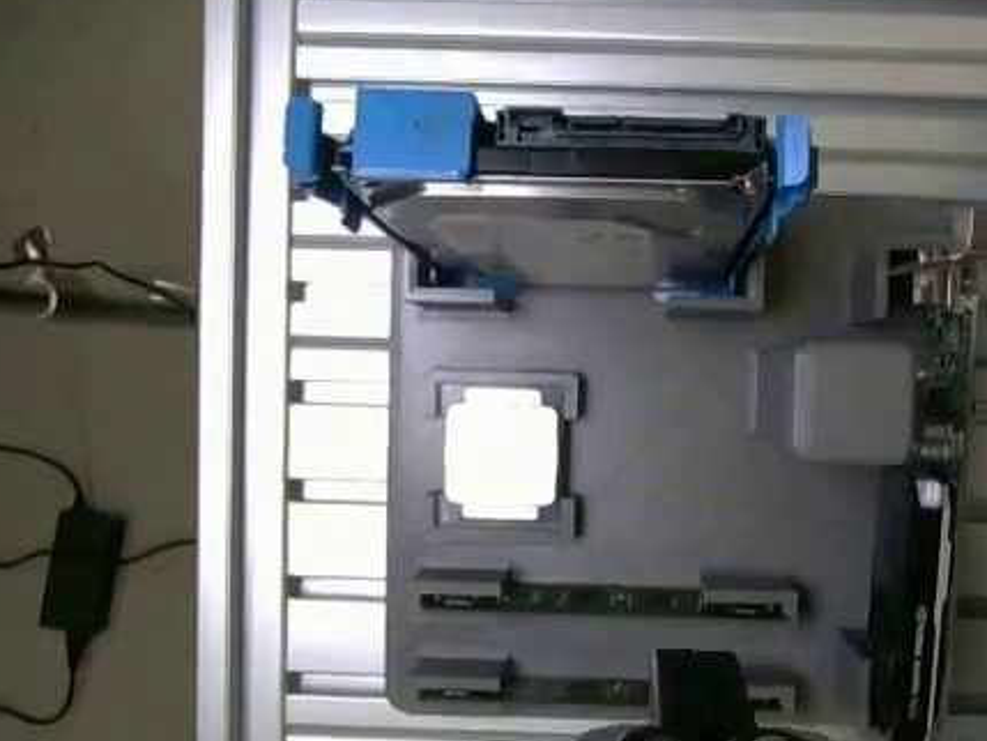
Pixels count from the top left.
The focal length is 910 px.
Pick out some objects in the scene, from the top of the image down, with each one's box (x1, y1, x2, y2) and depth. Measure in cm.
1. gray plastic block: [847, 249, 890, 327]; 32.8 cm
2. gray plastic block: [400, 253, 513, 313]; 31.4 cm
3. gray plastic block: [665, 260, 766, 318]; 31.1 cm
4. gray plastic block: [755, 338, 916, 465]; 21.3 cm
5. black power adapter: [39, 504, 127, 670]; 124.5 cm
6. gray plastic block: [410, 568, 508, 603]; 33.5 cm
7. gray plastic block: [702, 573, 801, 621]; 33.3 cm
8. gray plastic block: [414, 656, 508, 697]; 34.0 cm
9. gray plastic block: [745, 667, 798, 716]; 33.7 cm

